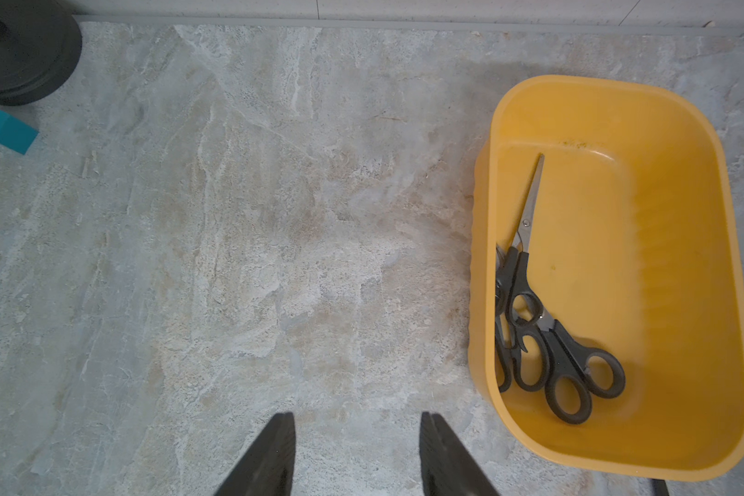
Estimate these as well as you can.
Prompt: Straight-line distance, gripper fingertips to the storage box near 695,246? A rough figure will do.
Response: Around 0.28 m to the storage box near 695,246.

